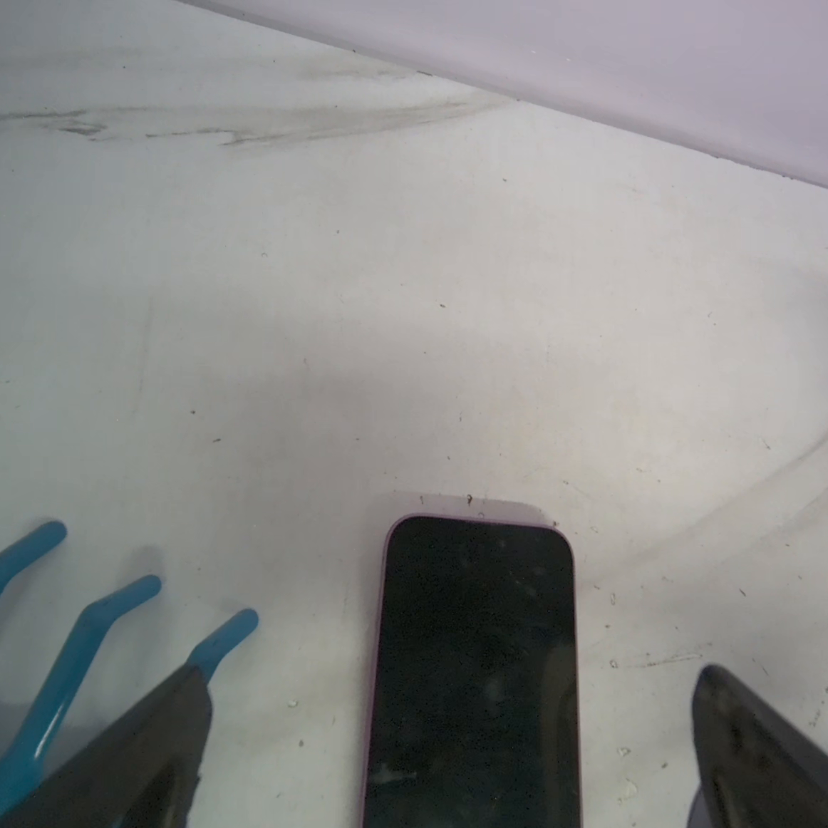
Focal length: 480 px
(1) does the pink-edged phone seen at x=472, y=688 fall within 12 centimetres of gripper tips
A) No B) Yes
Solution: B
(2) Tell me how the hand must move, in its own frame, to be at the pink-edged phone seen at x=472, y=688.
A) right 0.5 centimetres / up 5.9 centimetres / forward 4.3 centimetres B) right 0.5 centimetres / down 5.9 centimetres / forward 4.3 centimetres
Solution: B
